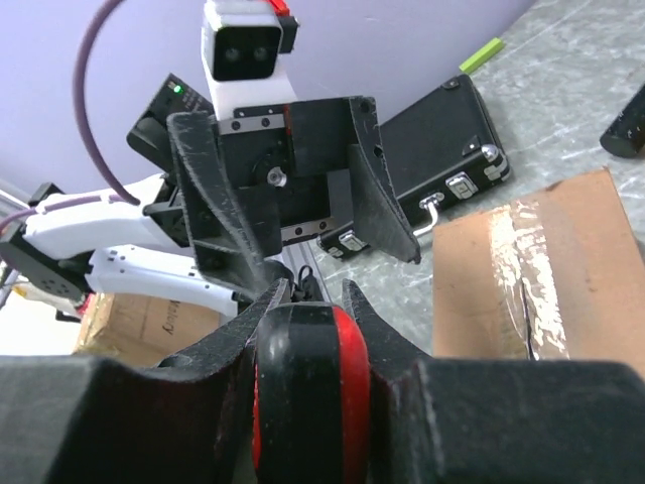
the point at 365,122 depth from viewpoint = 268 mm
real distance the point at 365,122 to the point at 150,112 = 158 mm
nearer item, the point at 164,198 vs the point at 575,331 = the point at 575,331
range delta the point at 497,138 minus the point at 622,312 = 270 mm
depth to the point at 507,343 = 304 mm
range to the point at 150,112 = 290 mm
est. distance the point at 497,138 to the point at 507,343 = 327 mm
